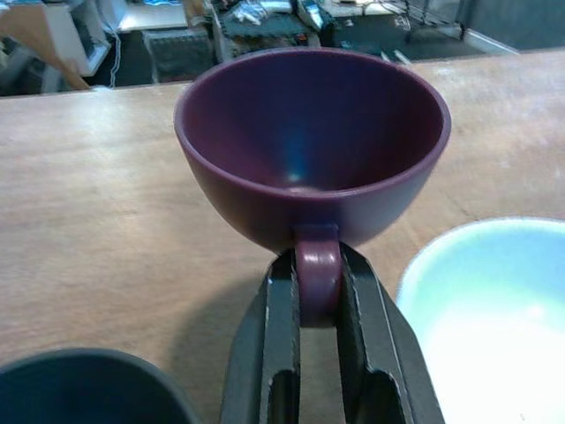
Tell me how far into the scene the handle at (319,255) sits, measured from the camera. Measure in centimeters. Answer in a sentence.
It's about 9.0 centimeters away.
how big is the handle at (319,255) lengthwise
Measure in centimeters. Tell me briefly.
Approximately 2.6 centimeters.
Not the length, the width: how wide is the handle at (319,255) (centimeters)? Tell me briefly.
Something like 1.1 centimeters.
